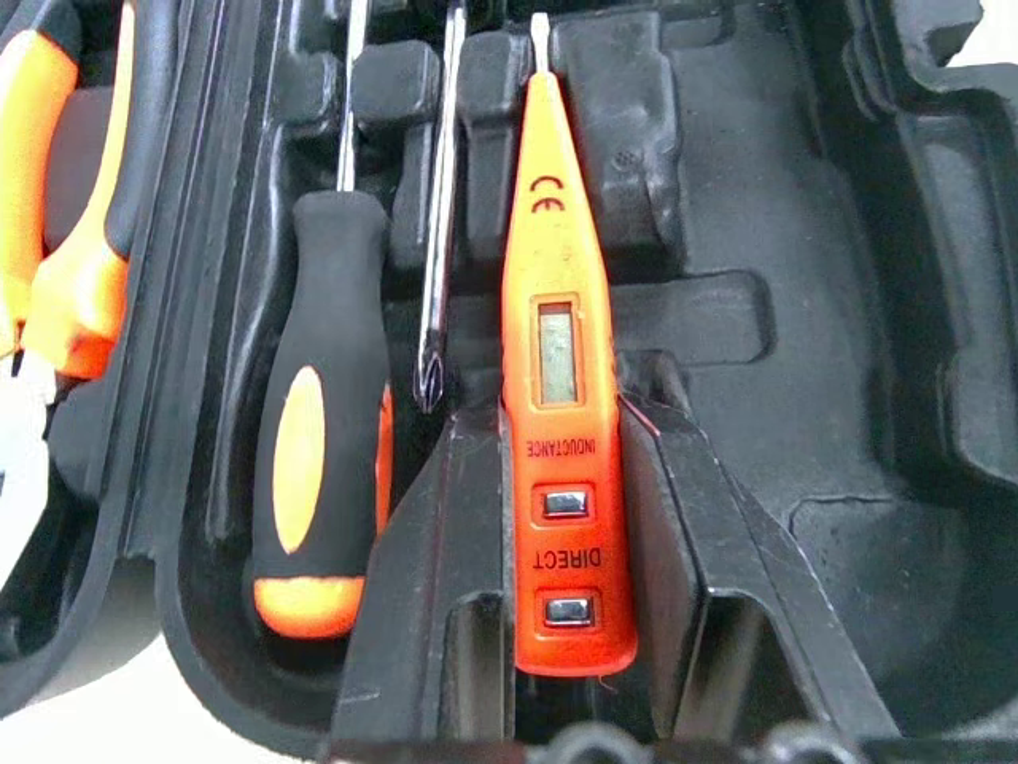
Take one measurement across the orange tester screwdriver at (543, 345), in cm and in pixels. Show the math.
Real span ≈ 1.6 cm
Opposite edges: (504, 347), (612, 342)
Apparent span = √((612 - 504)² + (347 - 342)²) = 108 px
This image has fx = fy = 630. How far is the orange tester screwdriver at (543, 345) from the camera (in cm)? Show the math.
Distance from the camera = focal length × real span / apparent span = 630 × 1.6 / 108 = 9.3 cm
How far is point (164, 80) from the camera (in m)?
0.13
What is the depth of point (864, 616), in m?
0.10
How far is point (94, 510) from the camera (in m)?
0.11
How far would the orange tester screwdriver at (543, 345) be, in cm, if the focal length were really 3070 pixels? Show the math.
Distance from the camera = focal length × real span / apparent span = 3070 × 1.6 / 108 = 45.5 cm
